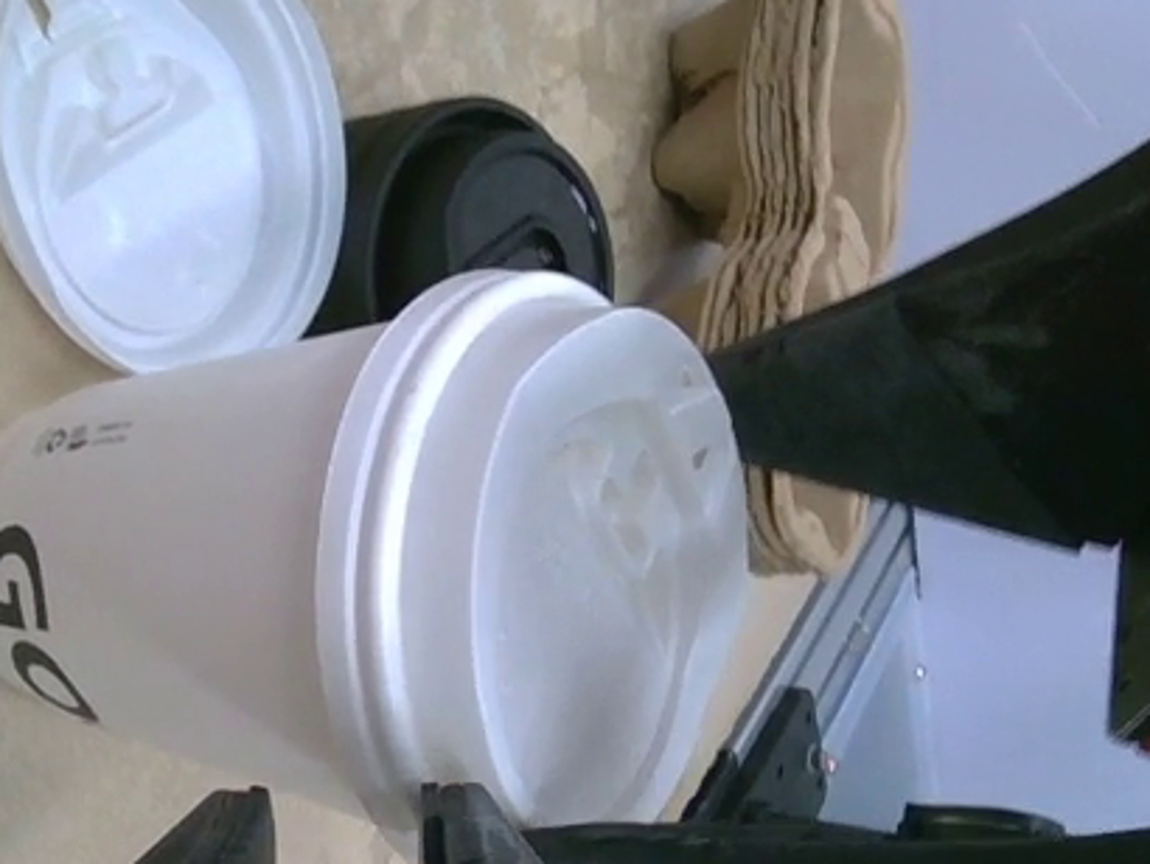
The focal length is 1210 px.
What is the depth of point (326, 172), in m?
0.269
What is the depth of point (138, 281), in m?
0.243
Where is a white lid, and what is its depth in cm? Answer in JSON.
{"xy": [152, 96], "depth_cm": 24.0}
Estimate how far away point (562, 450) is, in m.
0.161
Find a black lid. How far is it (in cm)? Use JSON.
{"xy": [472, 200], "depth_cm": 27.3}
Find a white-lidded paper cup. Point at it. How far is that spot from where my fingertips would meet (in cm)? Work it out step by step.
Where the fingertips would meet: at (350, 810), depth ≈ 14.8 cm
White-lidded paper cup: at (349, 559), depth ≈ 14.2 cm
Forward = object depth - fingertip depth = 14.2 - 14.8 = -0.6 cm
Right of the fingertips ≈ 0.0 cm
Down from the fingertips ≈ -3.0 cm
Distance = sqrt(forward^2 + right^2 + down^2) = sqrt((-0.6)^2 + 0.0^2 + (-3.0)^2) = 3.1 cm
